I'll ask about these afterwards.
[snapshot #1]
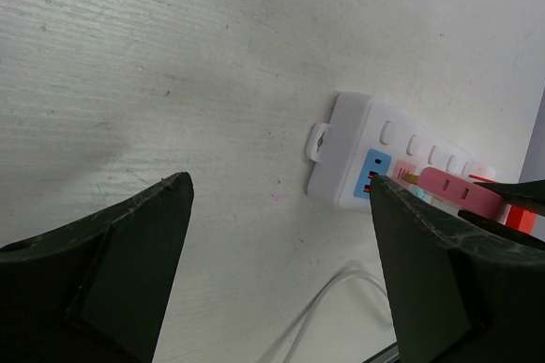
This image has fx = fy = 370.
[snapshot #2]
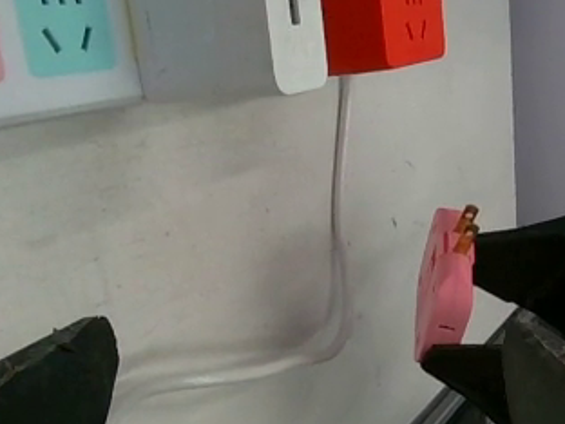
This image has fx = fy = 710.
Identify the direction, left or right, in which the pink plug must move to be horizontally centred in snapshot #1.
left
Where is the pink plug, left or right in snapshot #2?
right
